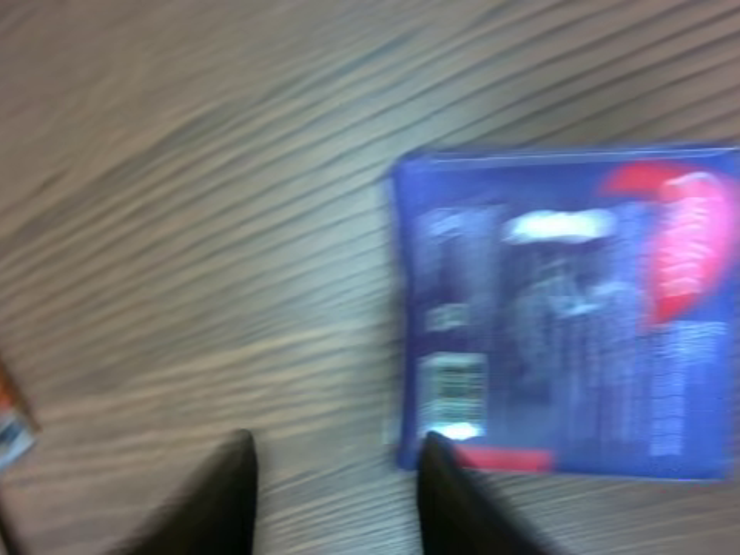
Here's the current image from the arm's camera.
- What depth would a depth sensor at the camera report for the spot at pixel column 218, row 233? In centimeters, please.
- about 25 cm
- Estimate the camera's range to the spot at pixel column 363, row 179. In centimeters, please.
- about 24 cm
- the depth at the spot at pixel column 253, row 48? In centimeters, please.
- about 24 cm
- Estimate the camera's range to the spot at pixel column 632, row 70. In centimeters, please.
- about 22 cm
- Would you say the spot at pixel column 173, row 437 sits under 20 cm away from the camera? (yes/no)
- no
